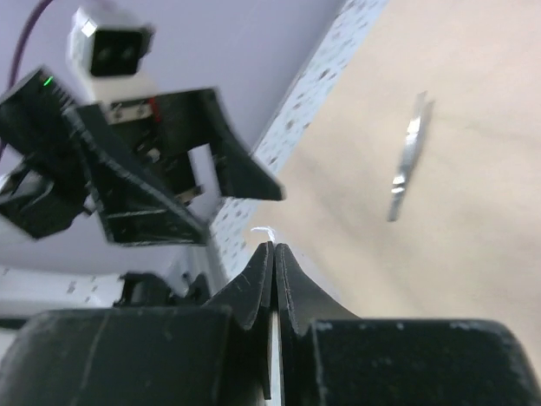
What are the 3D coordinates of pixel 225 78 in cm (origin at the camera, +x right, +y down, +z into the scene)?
(-9.1, -25.5, 70.5)

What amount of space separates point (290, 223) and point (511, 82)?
0.299 meters

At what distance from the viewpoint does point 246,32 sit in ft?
2.225

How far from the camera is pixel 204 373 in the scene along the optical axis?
31mm

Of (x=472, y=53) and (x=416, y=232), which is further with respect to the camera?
(x=472, y=53)

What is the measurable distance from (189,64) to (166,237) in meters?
0.536

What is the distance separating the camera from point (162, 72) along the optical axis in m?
0.665

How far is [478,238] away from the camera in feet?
0.857

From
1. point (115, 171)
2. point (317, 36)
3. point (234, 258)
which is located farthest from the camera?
point (317, 36)

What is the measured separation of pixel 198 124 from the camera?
0.310 m

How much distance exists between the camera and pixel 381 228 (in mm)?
346

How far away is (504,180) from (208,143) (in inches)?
9.79

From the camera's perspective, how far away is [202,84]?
69.6 centimetres

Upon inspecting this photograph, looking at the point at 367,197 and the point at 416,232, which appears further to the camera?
the point at 367,197

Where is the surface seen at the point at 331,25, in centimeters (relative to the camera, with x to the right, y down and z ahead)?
(11.2, -32.6, 62.7)

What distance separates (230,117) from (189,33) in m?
0.178

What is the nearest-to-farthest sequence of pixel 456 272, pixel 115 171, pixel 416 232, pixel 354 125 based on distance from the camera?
pixel 115 171 < pixel 456 272 < pixel 416 232 < pixel 354 125

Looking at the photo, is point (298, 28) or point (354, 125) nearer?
point (354, 125)

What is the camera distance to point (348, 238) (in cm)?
38.1

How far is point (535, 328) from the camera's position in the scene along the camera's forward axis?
210mm

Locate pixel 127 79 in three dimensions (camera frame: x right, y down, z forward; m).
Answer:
(-0.113, -0.097, 0.271)

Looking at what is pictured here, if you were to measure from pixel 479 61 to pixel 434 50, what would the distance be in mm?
68
